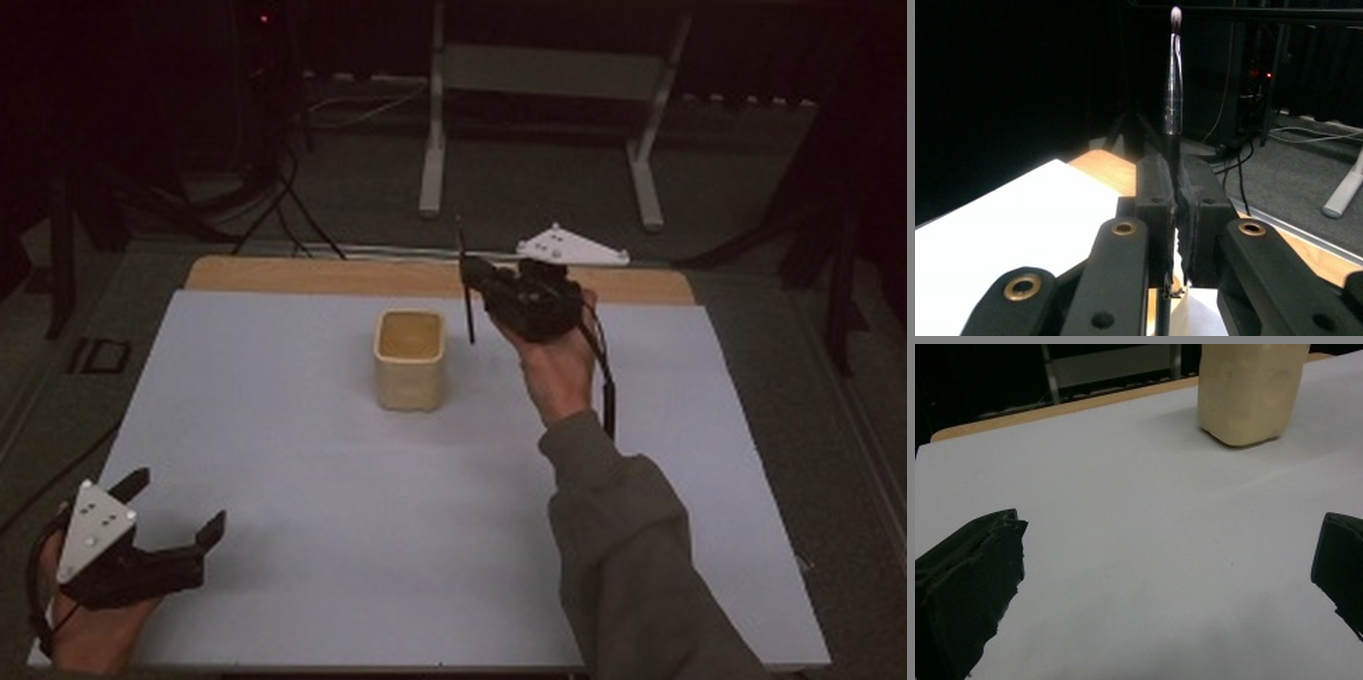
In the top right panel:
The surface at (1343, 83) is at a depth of 173.8 centimeters.
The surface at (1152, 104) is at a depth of 165.9 centimeters.
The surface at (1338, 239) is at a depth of 114.4 centimeters.
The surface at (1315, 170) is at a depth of 151.9 centimeters.
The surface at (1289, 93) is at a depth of 196.7 centimeters.
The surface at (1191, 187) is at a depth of 8.5 centimeters.
